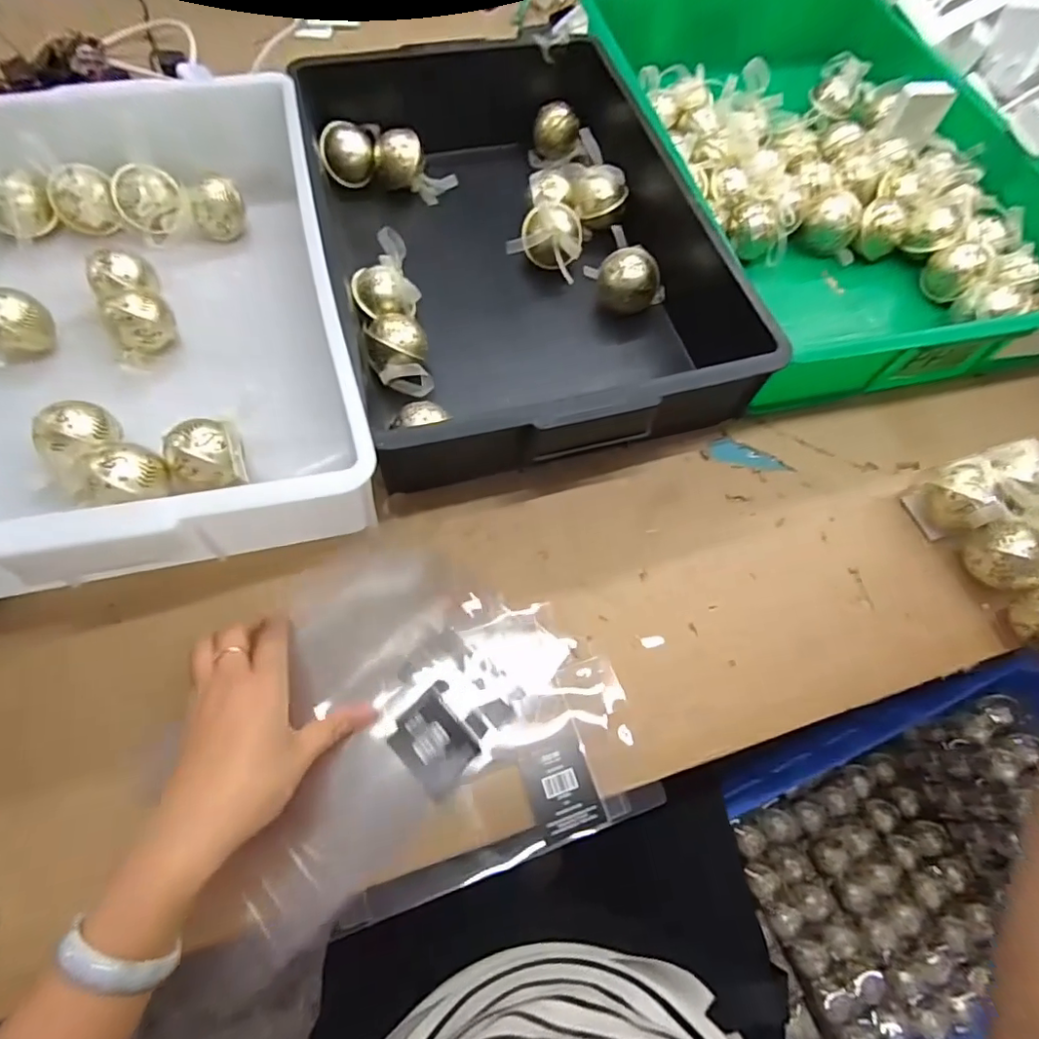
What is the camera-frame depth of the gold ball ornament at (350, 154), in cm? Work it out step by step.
Edges: (346, 121), (346, 188)
True span across the line of sight ≈ 7.7 cm
Span in pixels = 188 - 121 = 67 px
Focal length ≈ 550 px
Depth = focal length · true span / span in pixels = 550 · 7.7 / 67 = 63.2 cm
